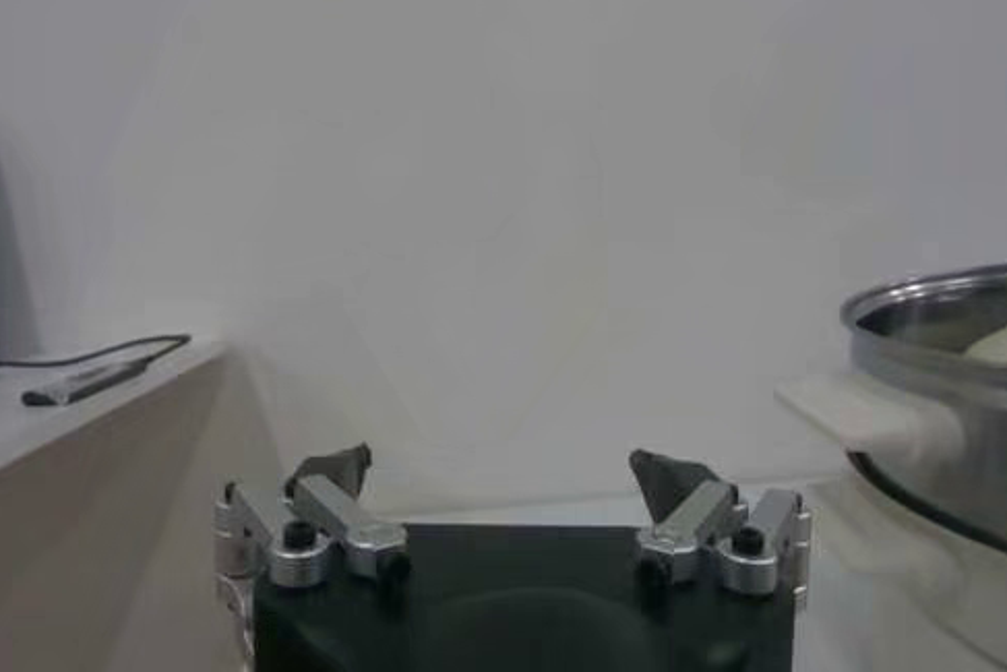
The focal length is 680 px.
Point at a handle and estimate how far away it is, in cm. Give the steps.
Location: (886, 422)
Opposite edges: (784, 385), (962, 452)
Size in pixels = √((962 - 784)² + (452 - 385)²) = 190 px
Physical size ≈ 8.6 cm
Depth = focal length × physical size / size in pixels = 680 × 8.6 / 190 = 30.8 cm
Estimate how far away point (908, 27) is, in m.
0.60
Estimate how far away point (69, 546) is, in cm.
73.1
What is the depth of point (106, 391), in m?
0.50
